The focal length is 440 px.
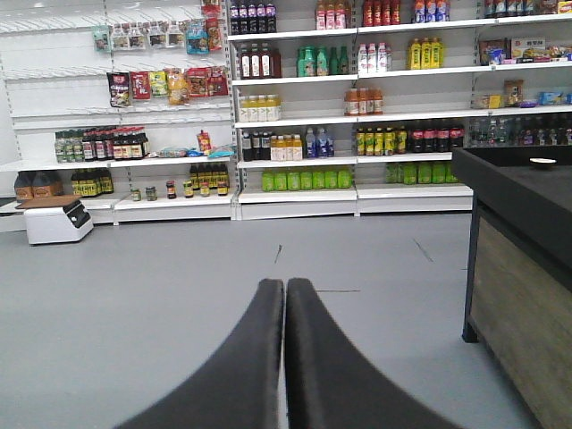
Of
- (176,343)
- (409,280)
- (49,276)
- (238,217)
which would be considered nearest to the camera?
(176,343)

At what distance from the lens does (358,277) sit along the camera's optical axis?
2300mm

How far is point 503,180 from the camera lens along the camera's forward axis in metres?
1.199

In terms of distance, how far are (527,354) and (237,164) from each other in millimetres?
2447

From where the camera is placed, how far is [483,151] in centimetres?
157.2

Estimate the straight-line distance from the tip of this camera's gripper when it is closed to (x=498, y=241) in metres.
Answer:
1.458

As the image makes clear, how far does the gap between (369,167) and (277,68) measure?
1.093 meters

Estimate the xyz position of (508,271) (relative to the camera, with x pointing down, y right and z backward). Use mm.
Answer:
(212, 679, -1344)

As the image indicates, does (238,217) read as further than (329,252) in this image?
Yes

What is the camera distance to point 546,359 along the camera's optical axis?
3.694 feet

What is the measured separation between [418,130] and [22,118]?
10.147 ft

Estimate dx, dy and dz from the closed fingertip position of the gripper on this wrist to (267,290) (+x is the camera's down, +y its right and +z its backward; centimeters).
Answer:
(-0.8, -0.4, 1.4)

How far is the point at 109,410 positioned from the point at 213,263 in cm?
115.9

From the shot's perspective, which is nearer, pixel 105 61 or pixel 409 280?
pixel 409 280

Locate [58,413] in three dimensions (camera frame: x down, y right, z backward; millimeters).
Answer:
(697, -736, -1467)

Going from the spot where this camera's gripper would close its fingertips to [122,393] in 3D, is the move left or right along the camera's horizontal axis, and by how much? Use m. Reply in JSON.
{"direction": "left", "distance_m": 0.549}

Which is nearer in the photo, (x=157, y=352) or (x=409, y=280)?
(x=157, y=352)

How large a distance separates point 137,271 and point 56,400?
1028 millimetres

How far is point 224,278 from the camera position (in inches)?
92.83

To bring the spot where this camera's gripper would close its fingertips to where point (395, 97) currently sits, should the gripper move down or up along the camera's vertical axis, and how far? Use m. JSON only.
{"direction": "up", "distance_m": 0.774}

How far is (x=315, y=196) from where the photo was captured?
3.297 m

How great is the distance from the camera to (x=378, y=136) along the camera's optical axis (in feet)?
10.099

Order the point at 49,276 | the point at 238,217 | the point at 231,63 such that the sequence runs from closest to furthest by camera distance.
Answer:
the point at 49,276 → the point at 231,63 → the point at 238,217

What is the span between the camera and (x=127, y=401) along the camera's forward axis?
1473mm

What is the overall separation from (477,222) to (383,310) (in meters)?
0.626

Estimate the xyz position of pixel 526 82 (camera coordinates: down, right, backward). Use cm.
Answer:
(-88.0, 180.8, -330.0)

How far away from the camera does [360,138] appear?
3111mm
